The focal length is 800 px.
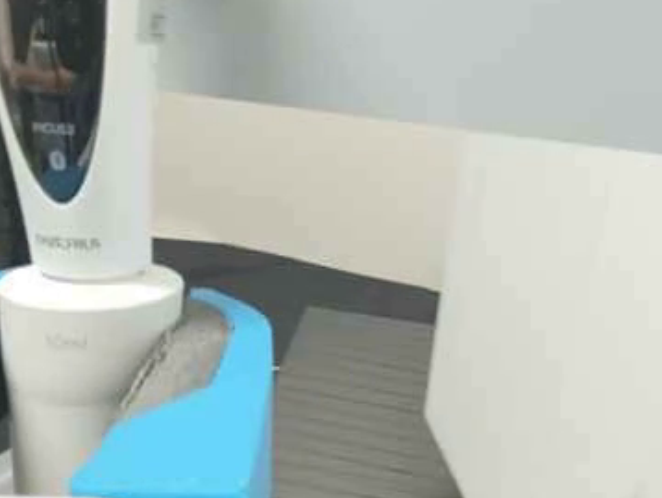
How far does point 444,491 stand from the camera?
1.770 ft

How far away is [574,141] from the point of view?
174mm

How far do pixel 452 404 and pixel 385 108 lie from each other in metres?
0.340

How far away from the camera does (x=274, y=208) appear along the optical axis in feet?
3.707

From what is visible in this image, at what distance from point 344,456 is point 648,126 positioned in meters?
0.436

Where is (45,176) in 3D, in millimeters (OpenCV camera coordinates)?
(-40, -10, 113)

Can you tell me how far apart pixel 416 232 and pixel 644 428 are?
0.771 m

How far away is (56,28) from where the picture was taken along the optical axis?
107mm

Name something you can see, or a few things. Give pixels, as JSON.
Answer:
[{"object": "upright pipette", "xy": [130, 112]}]

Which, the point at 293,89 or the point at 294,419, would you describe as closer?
the point at 293,89

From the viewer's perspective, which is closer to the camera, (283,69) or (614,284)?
(283,69)

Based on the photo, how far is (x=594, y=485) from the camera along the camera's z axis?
1.074 ft

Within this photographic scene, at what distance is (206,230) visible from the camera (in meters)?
1.190

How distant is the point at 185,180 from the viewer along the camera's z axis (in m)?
1.168

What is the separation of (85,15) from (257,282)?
0.984 m

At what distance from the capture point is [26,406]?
117mm

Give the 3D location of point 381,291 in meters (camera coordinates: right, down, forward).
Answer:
(0.067, 0.056, 1.060)

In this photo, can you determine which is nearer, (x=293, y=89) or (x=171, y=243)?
(x=293, y=89)
